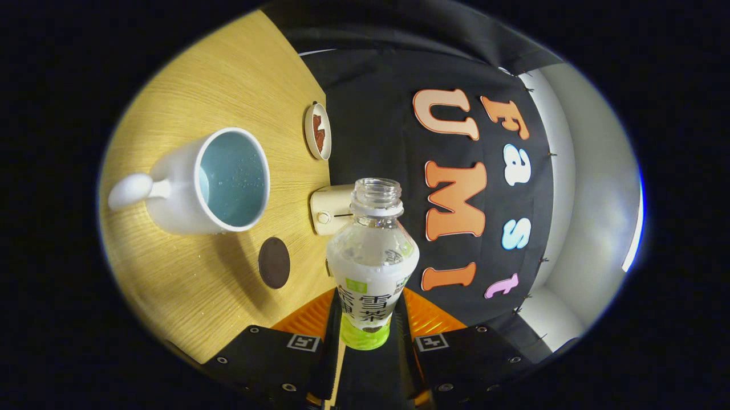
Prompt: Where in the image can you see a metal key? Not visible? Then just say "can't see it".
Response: can't see it

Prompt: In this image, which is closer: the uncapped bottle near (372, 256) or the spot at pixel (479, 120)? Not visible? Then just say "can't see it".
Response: the uncapped bottle near (372, 256)

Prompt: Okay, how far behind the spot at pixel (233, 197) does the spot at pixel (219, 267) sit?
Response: 3.5 centimetres

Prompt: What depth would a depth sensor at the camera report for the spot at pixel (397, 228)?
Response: 10.5 centimetres

